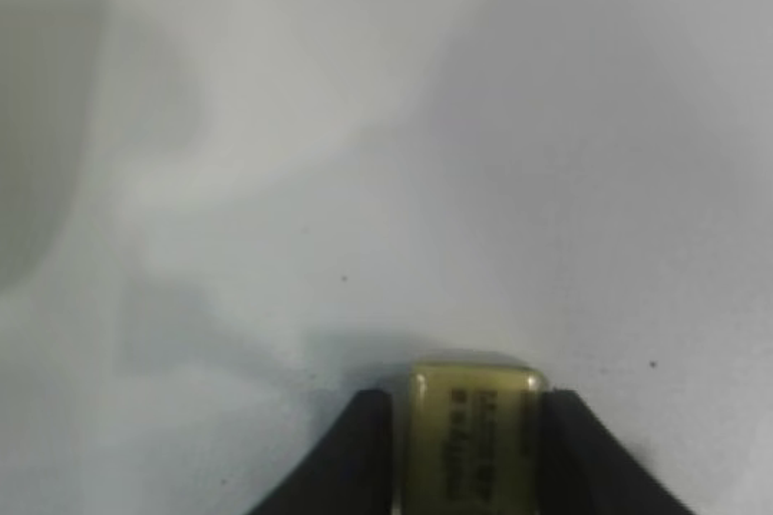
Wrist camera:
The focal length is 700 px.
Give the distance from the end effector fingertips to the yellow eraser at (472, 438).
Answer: 1.0 centimetres.
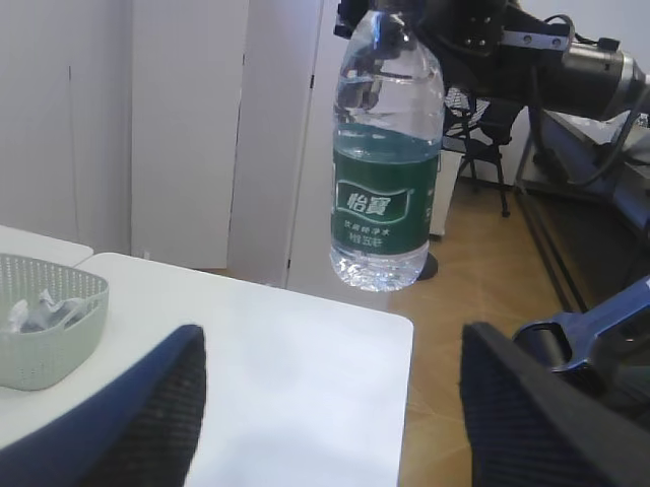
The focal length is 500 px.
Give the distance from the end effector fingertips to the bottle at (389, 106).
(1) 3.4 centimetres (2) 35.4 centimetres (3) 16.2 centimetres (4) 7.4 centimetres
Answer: 3
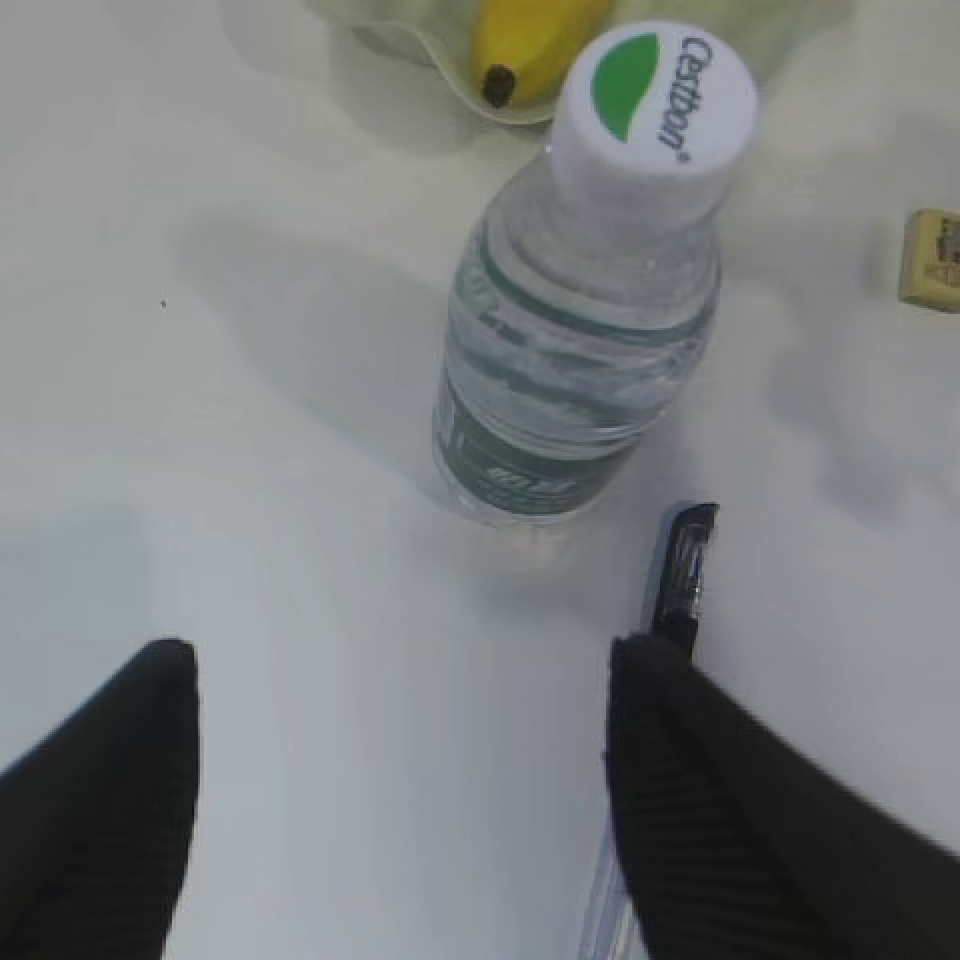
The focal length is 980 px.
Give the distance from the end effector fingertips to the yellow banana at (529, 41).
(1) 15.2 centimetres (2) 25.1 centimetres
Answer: 2
